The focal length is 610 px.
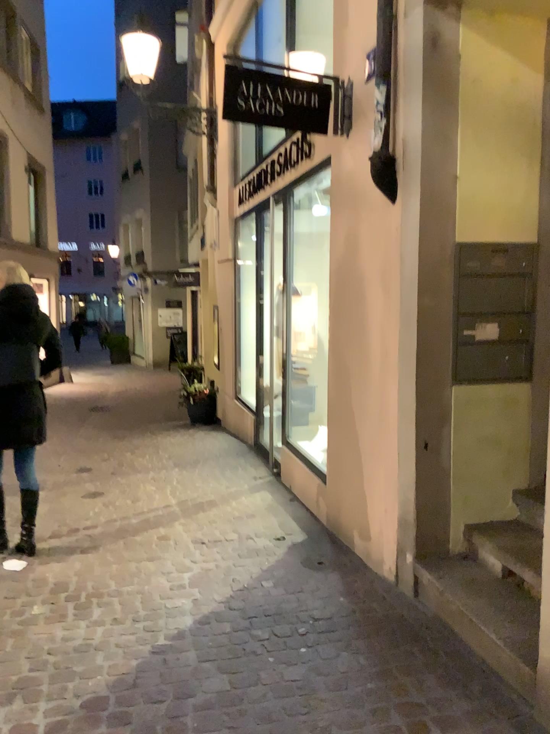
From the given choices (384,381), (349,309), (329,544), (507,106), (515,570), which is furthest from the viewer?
(329,544)

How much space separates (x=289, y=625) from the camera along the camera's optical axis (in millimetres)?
2729

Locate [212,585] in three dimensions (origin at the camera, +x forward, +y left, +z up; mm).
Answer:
(3182, 324, -1182)

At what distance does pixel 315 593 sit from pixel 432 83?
2.47 metres

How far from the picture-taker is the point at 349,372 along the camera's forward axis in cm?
349

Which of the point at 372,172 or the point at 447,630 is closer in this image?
the point at 447,630

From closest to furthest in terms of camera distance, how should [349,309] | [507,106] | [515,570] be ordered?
[515,570] < [507,106] < [349,309]

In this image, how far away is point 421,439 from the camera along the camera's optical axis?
2.91 meters

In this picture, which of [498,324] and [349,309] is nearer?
[498,324]

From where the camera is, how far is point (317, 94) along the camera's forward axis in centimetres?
345

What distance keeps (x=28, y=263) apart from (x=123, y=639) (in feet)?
7.47

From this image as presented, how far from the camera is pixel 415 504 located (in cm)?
293

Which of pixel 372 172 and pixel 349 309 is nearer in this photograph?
pixel 372 172

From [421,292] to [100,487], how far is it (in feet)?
10.7

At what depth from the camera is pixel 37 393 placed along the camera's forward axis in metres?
3.62

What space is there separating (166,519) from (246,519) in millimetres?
561

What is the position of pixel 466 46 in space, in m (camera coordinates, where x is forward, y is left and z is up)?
(2.71, -0.86, 1.39)

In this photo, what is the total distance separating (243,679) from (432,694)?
0.70 metres

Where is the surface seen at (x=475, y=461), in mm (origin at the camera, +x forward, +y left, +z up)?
(2955, -981, -499)

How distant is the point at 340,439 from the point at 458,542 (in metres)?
0.91

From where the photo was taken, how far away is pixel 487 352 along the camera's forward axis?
2898 millimetres

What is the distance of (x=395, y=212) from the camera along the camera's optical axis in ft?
9.57

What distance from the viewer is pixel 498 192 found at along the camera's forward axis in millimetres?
2816
